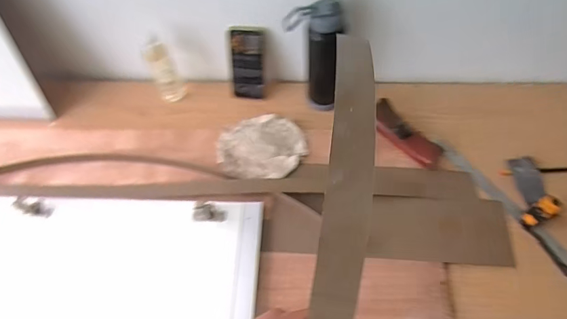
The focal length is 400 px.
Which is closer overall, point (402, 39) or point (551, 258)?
point (551, 258)

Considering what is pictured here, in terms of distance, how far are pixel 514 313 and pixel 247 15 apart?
78.1cm

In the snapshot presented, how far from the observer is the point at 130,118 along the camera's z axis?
94.2 centimetres

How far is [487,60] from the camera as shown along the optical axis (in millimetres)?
963

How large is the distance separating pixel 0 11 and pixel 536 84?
108.9 cm

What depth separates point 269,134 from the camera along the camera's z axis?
84.7 centimetres

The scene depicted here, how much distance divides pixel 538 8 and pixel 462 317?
0.683 meters

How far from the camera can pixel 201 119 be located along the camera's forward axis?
95.4 cm

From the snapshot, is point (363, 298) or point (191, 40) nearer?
point (363, 298)

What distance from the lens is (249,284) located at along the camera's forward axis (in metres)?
0.689

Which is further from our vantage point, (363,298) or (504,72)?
(504,72)

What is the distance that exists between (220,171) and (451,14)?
26.42 inches

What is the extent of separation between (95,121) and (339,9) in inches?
23.97

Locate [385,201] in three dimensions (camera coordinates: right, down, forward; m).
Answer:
(0.193, 0.079, 0.752)

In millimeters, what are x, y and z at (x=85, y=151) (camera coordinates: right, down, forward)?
(-429, -18, 863)

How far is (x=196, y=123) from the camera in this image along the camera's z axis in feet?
3.123

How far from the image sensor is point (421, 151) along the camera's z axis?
0.793 meters

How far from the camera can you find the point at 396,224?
746 mm

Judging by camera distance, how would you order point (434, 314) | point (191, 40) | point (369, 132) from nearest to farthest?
1. point (369, 132)
2. point (434, 314)
3. point (191, 40)

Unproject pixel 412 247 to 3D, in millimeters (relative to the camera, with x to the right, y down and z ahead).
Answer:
(238, 162, 732)

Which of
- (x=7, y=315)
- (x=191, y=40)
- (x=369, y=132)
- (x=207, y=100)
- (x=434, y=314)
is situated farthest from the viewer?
(x=7, y=315)

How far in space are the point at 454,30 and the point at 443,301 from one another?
647 mm

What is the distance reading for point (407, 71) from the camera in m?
1.038
